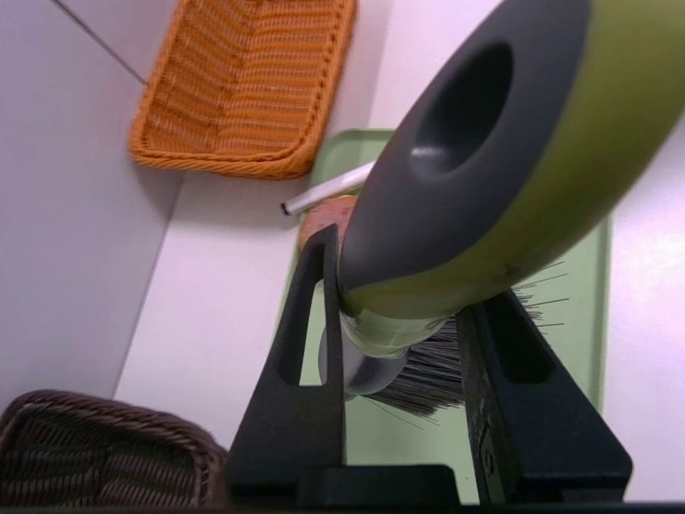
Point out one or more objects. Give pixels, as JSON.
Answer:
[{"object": "green-handled brush", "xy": [528, 142]}]

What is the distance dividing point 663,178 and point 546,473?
39.0cm

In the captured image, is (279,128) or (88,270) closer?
(88,270)

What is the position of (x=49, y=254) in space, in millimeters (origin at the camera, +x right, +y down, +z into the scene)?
(-242, -2, 386)

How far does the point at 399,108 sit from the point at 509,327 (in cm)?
40.9

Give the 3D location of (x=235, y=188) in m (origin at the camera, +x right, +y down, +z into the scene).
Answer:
(-0.113, -0.074, 0.496)

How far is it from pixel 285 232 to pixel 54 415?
0.24 meters

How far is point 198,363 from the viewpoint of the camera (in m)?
0.45

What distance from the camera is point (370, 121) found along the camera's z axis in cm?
46.9

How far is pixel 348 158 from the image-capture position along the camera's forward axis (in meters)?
0.46

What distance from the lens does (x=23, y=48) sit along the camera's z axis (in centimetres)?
35.1

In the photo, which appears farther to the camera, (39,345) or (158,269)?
(158,269)

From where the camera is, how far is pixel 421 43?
18.85 inches

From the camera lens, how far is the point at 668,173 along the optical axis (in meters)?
0.36

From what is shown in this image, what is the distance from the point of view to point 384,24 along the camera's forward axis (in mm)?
503

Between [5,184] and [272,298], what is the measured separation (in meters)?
0.23

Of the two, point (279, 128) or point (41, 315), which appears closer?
point (41, 315)

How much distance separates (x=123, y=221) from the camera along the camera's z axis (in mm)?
453
